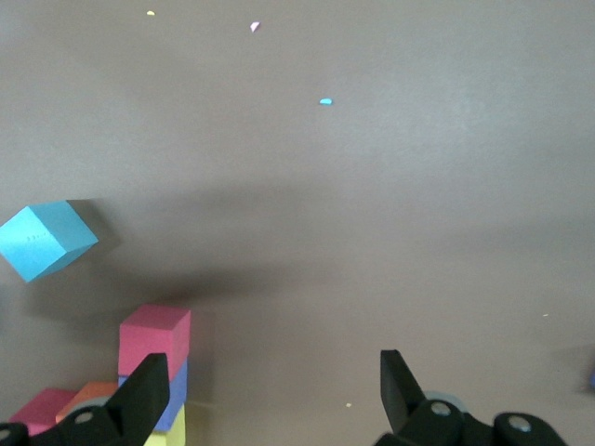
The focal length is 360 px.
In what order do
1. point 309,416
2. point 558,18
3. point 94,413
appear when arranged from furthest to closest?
point 309,416
point 558,18
point 94,413

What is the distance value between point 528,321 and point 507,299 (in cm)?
3.8

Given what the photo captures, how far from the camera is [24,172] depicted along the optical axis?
0.41 metres

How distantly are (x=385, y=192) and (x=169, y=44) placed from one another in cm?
28.5

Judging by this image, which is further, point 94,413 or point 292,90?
point 292,90

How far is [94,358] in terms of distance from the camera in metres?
0.45

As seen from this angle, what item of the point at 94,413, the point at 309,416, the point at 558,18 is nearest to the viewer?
the point at 94,413

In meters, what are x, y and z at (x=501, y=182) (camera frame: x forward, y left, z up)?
(0.394, -0.223, 0.046)

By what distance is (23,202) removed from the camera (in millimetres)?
421

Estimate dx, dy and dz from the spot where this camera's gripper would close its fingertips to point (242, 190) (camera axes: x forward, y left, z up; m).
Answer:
(0.244, 0.054, 0.099)

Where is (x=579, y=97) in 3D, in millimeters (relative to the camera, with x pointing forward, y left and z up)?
(376, -295, 134)

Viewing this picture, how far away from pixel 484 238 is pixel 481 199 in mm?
45

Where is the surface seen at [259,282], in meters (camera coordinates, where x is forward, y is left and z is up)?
(0.426, 0.047, -0.068)

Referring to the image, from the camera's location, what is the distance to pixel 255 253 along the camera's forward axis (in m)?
0.42

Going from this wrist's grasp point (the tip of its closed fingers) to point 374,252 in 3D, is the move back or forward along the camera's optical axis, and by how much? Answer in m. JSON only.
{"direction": "forward", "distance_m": 0.251}

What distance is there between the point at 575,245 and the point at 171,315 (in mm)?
468

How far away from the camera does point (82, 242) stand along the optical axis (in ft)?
1.31

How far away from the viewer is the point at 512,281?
413 mm

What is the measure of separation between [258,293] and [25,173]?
30.6 cm

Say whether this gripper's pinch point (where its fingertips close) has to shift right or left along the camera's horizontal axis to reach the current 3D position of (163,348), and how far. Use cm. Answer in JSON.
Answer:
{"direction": "left", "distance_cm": 13.4}

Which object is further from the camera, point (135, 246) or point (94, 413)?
point (135, 246)

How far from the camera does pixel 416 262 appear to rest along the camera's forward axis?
414mm

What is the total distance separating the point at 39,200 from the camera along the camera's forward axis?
0.42m

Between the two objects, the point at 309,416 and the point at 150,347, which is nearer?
the point at 150,347

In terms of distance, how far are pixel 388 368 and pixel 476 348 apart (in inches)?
14.08

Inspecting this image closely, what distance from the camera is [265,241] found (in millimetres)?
417

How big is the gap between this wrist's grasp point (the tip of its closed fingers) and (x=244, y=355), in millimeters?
304
